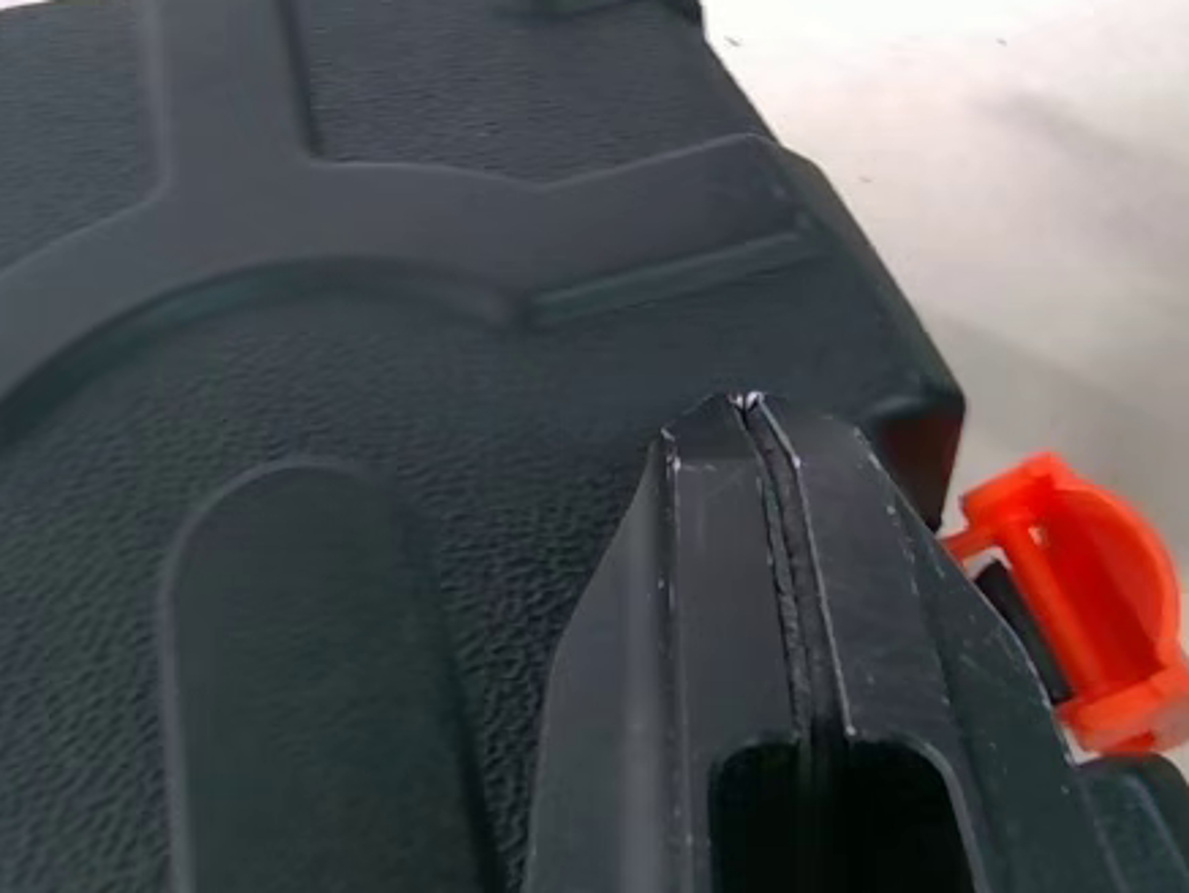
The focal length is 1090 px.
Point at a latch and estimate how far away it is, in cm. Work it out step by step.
Location: (1081, 608)
Opposite edges: (1006, 472), (1182, 741)
Size in pixels = sqrt((1182 - 1006)**2 + (741 - 472)**2) = 321 px
Actual size ~ 3.2 cm
Depth = focal length * actual size / size in pixels = 1090 * 3.2 / 321 = 10.9 cm
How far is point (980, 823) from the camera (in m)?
0.055
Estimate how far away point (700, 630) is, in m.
0.063
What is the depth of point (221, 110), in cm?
11.9
